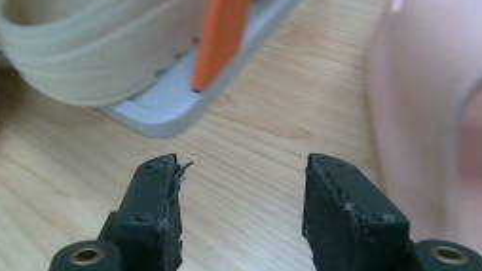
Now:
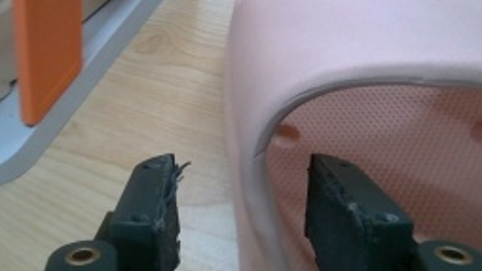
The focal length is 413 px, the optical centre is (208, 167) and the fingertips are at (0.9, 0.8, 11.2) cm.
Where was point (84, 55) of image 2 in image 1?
[239, 40]
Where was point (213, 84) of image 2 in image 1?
[351, 74]
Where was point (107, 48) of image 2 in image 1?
[259, 36]
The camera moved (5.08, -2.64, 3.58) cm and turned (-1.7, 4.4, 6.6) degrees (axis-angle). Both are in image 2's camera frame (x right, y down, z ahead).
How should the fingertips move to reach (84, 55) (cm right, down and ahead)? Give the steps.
In image 1: (239, 40)
Lens distortion: small
Corrected for the turn = (239, 40) rotated by (1.7, -4.4, -6.6) degrees = (192, 26)
Disparity in x = 192 − 84 = 108 px
Pixels from centre = 192 − 208 = -16 px
Depth = (focal length × move right − pixels from centre × move ahead) ÷ disparity = (413 × 5.08 − (-16) × 3.58) ÷ 108 = (2098.04 − (-57.28)) ÷ 108 = 2155.32 ÷ 108 = 20.0 cm
Right of the camera = (x − centre x) × depth ÷ focal length = (84 − 208) × 20.0 ÷ 413 = -6.0 cm
Down from the camera = (y − centre y) × depth ÷ focal length = (55 − 167) × 20.0 ÷ 413 = -5.4 cm
From the fingertips = (right, down, depth) − fingertips = (-6.0, -5.4, 20.0) − (0.9, 0.8, 11.2) = (-6.9, -6.2, 8.8) cm
Between the fingers? no
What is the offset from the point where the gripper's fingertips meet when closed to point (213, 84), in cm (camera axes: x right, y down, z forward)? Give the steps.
In image 1: (351, 74)
Lens distortion: small
Corrected for the turn = (351, 74) rotated by (1.7, -4.4, -6.6) degrees = (305, 49)
Disparity in x = 305 − 213 = 92 px
Pixels from centre = 305 − 208 = 97 px
Depth = (focal length × move right − pixels from centre × move ahead) ÷ disparity = (413 × 5.08 − 97 × 3.58) ÷ 92 = (2098.04 − 347.26) ÷ 92 = 1750.78 ÷ 92 = 19.0 cm
Right of the camera = (x − centre x) × depth ÷ focal length = (213 − 208) × 19.0 ÷ 413 = 0.2 cm
Down from the camera = (y − centre y) × depth ÷ focal length = (84 − 167) × 19.0 ÷ 413 = -3.8 cm
From the fingertips = (right, down, depth) − fingertips = (0.2, -3.8, 19.0) − (0.9, 0.8, 11.2) = (-0.7, -4.6, 7.8) cm
Between the fingers? no
